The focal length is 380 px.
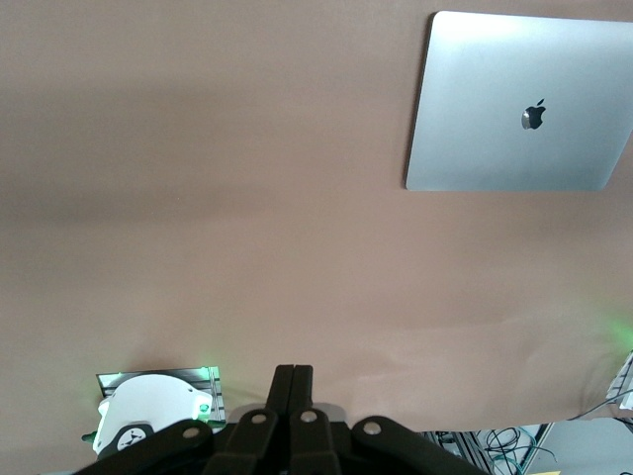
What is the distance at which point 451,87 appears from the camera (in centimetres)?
45.7

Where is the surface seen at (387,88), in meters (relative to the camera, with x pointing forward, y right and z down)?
(0.452, 0.080, -0.181)

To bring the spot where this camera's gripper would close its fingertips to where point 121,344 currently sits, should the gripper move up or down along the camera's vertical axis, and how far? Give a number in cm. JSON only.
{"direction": "down", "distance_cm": 10.0}

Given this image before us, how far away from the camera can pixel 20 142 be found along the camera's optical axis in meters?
0.430

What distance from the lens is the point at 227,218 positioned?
0.512 m

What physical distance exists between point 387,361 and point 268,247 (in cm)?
32.6

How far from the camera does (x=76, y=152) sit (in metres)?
0.443

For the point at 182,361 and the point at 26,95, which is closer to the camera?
the point at 26,95

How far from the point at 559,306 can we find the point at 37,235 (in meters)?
0.826

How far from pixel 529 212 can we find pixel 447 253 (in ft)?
0.440

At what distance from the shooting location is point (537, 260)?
61.9cm

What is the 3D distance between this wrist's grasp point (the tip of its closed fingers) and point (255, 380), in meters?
0.557

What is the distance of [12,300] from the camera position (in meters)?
0.534

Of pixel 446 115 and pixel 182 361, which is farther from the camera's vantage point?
pixel 182 361

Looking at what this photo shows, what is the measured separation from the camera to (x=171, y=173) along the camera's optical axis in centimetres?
47.1

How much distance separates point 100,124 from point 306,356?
465 millimetres

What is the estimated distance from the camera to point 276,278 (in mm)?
572

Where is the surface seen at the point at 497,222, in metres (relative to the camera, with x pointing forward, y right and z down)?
(0.570, 0.266, -0.029)

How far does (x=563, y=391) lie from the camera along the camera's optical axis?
2.686ft

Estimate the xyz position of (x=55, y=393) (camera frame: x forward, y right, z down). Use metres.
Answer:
(0.637, -0.443, 0.254)

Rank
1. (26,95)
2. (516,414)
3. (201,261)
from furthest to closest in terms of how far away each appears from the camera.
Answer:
(516,414) → (201,261) → (26,95)

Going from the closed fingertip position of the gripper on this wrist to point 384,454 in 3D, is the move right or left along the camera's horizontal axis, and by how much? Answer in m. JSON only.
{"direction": "right", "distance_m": 0.027}

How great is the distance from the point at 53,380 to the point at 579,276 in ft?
2.935

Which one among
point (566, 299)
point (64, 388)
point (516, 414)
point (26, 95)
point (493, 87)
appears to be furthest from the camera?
point (516, 414)

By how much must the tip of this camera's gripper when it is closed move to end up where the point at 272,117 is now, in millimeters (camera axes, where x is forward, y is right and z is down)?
(288, -45, -209)

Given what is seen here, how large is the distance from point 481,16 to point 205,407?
27.89 inches

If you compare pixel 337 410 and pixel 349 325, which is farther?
pixel 337 410
